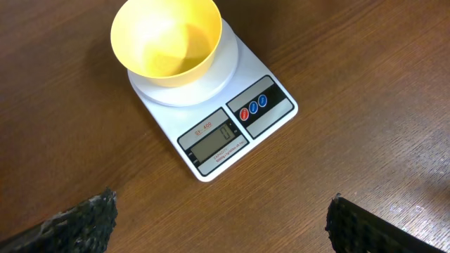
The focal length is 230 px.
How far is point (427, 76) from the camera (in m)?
0.308
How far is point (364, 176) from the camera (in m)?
0.273
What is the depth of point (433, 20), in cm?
33.4
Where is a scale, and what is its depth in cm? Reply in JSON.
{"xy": [232, 123], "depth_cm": 27.7}
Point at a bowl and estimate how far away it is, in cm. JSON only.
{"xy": [167, 39], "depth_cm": 28.8}
